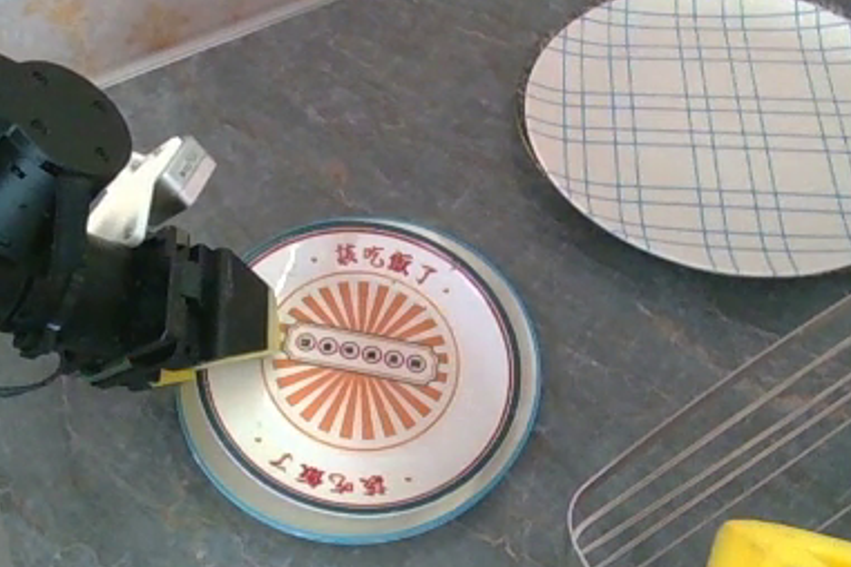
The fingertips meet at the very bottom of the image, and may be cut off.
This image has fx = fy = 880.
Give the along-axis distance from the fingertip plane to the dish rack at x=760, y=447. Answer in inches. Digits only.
11.7
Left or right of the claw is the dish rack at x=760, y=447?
right
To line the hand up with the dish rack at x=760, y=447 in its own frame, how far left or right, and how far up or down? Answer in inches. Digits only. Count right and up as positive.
[9.2, -9.1]
